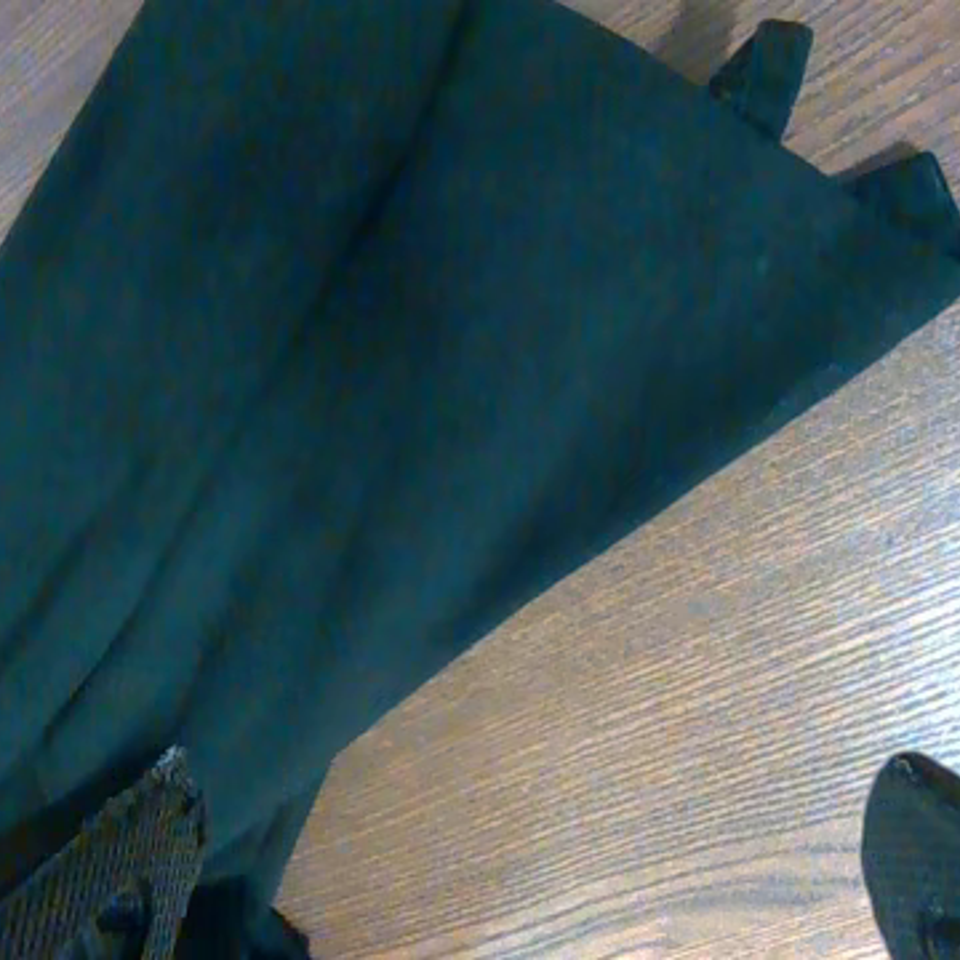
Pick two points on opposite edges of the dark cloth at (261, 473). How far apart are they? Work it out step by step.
Physical size ≈ 18.6 cm
Opposite edges: (19, 217), (442, 665)
Size in pixels = √((442 - 19)² + (665 - 217)²) = 616 px
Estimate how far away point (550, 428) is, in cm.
23.2
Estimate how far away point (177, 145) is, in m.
0.245
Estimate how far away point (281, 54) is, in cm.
23.5
